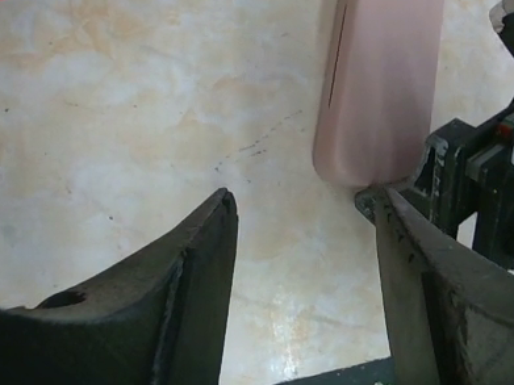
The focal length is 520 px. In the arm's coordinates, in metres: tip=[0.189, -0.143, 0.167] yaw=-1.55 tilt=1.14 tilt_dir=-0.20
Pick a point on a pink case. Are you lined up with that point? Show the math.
Pink case: pixel (373, 122)
Where the gripper would land if lowered vertically: (187, 224)
Gap right in the image: about 0.107 m
Gap up in the image: about 0.064 m
Image right, in the arm's axes = (cos(yaw), sin(yaw)) = (cos(-1.55), sin(-1.55)) = (0.021, -1.000)
Image up, in the arm's axes = (-sin(yaw), cos(yaw)) = (1.000, 0.021)
Move = gap right * image right + gap up * image up = 0.107 * (0.021, -1.000) + 0.064 * (1.000, 0.021) = (0.066, -0.106) m
New position = tip + move = (0.189, -0.143) + (0.066, -0.106) = (0.255, -0.249) m
Length of the move = sqrt(0.066^2 + (-0.106)^2) = 0.125 m
Lined up (within 0.02 m)? 0.125 >= 0.02, so no
